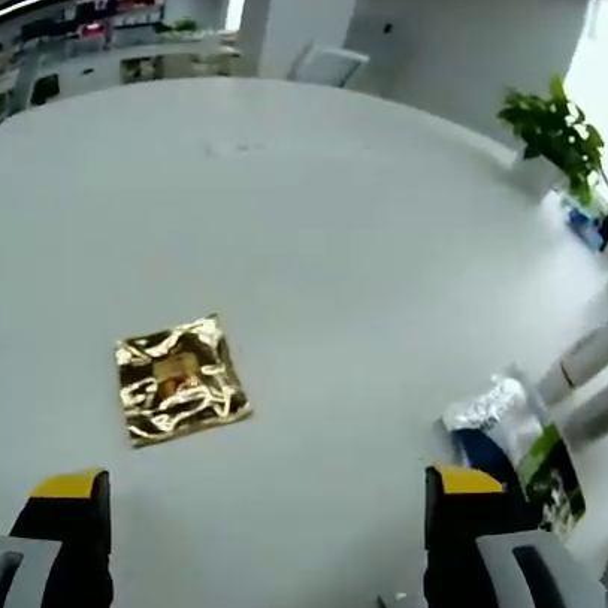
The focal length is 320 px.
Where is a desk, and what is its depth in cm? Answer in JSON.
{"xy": [347, 239], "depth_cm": 25.3}
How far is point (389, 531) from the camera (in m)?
0.130
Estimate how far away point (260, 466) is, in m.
0.145
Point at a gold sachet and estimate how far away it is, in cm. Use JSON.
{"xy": [181, 398], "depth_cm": 16.0}
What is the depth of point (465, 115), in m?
1.592
